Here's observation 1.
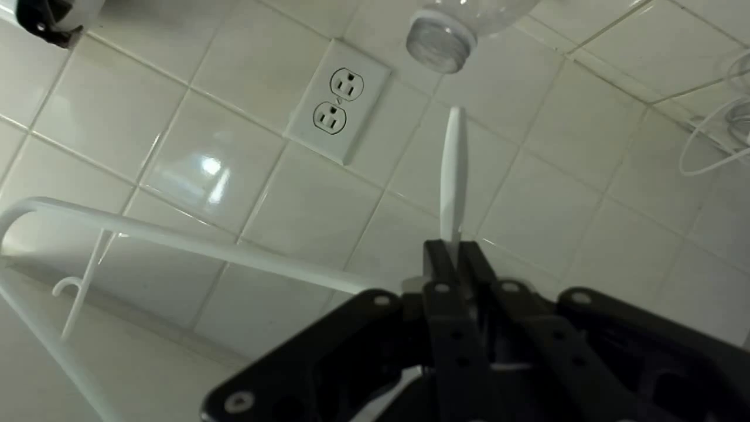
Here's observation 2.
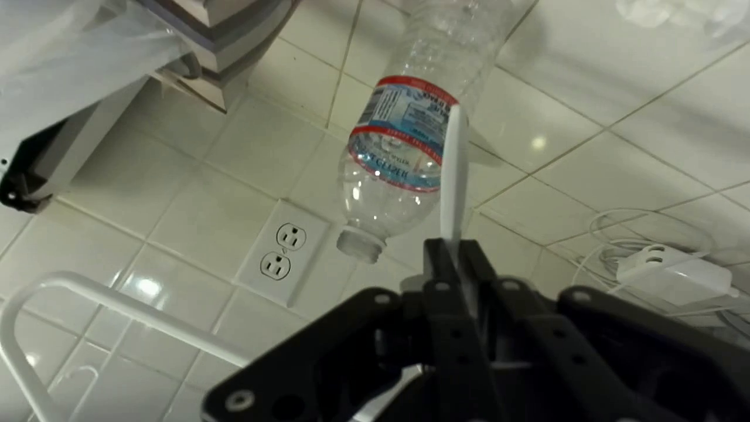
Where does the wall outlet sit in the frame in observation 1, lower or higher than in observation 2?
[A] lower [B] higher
[B]
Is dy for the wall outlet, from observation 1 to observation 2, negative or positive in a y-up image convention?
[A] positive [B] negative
[B]
